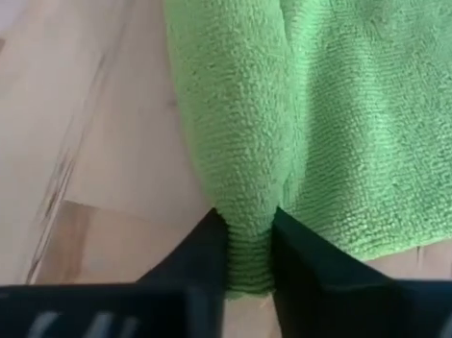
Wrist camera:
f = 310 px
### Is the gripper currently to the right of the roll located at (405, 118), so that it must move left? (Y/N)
N

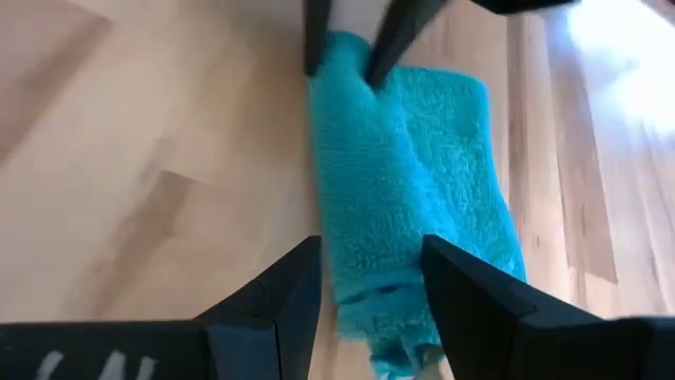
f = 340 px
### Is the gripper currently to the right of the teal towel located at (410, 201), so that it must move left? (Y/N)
N

